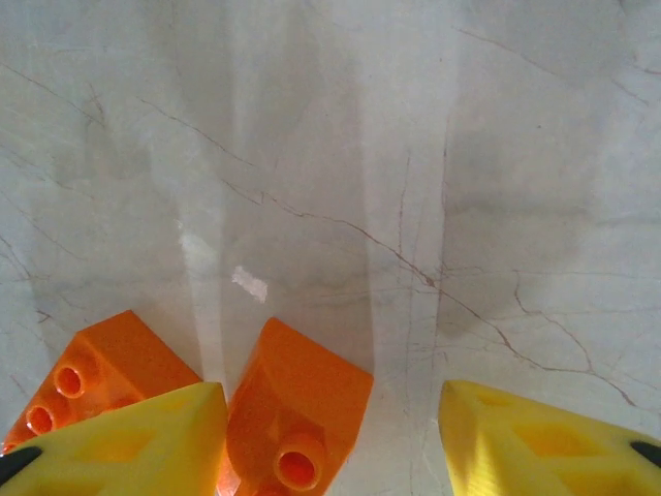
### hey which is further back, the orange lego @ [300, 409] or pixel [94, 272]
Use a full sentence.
Between pixel [94, 272] and the orange lego @ [300, 409], the one that lies farther from the camera is pixel [94, 272].

